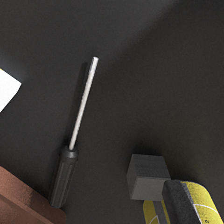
### What's the distance from the claw tips to the cube?
[A] 7 cm [B] 10 cm
[B]

### Check whether the screwdriver sits less than 6 cm away from the jaw tips.
[A] No [B] Yes
[A]

### Which way should I jog the tool to line it up with the tray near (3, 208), left or right?
[A] right [B] left
[B]

